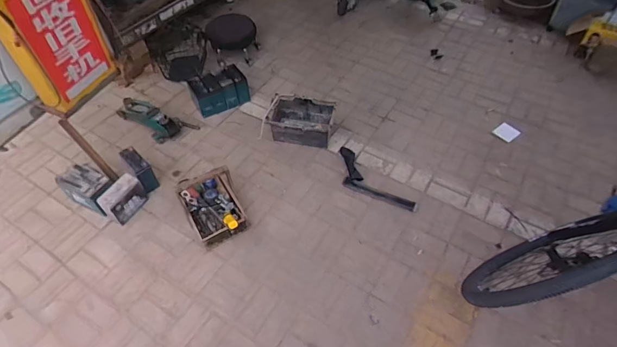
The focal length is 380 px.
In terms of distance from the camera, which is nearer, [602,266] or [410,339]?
[602,266]

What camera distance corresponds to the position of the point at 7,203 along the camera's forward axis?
1747 millimetres

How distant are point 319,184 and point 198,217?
0.56 meters

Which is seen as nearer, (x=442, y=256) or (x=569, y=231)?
(x=569, y=231)

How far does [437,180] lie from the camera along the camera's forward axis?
1.75 meters

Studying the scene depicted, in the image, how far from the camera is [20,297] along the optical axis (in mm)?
1471

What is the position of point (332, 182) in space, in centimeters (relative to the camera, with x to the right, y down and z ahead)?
(11.4, 4.5, 180.0)

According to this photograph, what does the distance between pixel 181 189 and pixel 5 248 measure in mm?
827

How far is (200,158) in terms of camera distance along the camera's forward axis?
188.6cm

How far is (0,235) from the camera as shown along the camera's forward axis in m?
1.65

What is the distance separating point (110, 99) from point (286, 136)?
1.06 m

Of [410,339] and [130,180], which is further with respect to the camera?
[130,180]

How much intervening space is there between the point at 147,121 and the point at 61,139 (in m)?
0.43

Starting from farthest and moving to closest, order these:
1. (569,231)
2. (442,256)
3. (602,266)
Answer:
(442,256) → (569,231) → (602,266)

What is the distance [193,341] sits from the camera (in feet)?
4.60

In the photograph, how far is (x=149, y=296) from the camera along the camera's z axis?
4.940 feet

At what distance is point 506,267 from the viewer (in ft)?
4.93

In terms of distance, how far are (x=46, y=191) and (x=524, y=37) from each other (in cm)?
248.5

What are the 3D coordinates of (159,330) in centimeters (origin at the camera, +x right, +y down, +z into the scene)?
(-55.6, 58.9, 142.7)

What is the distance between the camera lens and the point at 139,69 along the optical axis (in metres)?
2.25

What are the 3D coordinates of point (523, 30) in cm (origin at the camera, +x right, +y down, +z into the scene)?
(113.4, -75.5, 201.0)

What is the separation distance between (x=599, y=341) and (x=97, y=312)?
1.89 meters

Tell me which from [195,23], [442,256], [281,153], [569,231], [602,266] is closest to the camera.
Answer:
[602,266]
